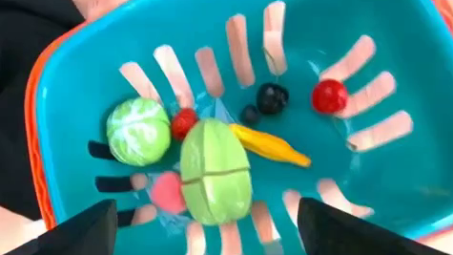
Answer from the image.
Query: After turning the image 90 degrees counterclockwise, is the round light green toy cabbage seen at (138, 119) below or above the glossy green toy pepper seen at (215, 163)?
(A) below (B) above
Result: A
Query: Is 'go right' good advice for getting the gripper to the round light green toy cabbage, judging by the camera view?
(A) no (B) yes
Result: A
